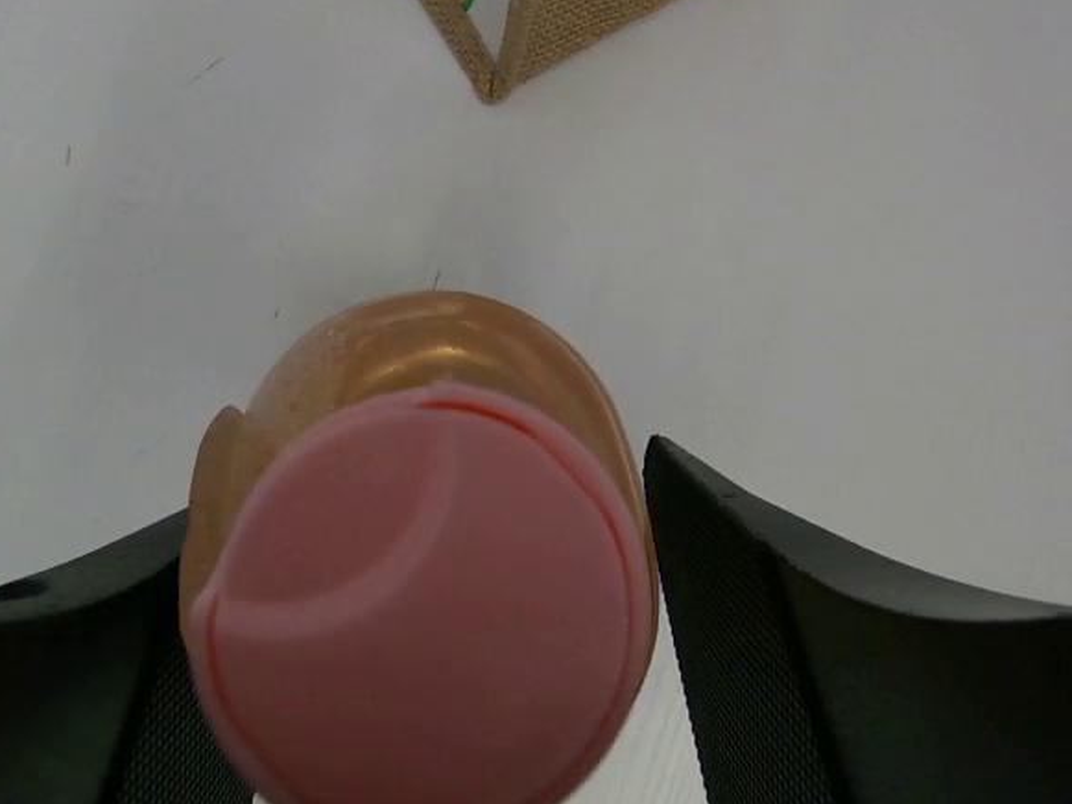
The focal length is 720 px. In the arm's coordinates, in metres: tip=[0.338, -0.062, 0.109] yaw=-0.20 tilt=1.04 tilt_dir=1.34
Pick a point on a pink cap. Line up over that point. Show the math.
Pink cap: at (428, 568)
Going straight down, the gripper lands at: (478, 456)
Error right in the picture ≈ -0.006 m
Error up in the picture ≈ -0.015 m
Picture right, in the arm's axes = (cos(yaw), sin(yaw)) = (cos(-0.20), sin(-0.20)) = (0.980, -0.199)
Picture up, in the arm's axes = (-sin(yaw), cos(yaw)) = (0.199, 0.980)
Move = error right × picture right + error up × picture up = -0.006 × (0.980, -0.199) + (-0.015) × (0.199, 0.980) = (-0.009, -0.014) m
New position = tip + move = (0.338, -0.062) + (-0.009, -0.014) = (0.329, -0.076) m
Distance to move = √((-0.009)² + (-0.014)²) = 0.017 m
Lined up before moving (within 0.02 m)? 0.017 < 0.02, so yes
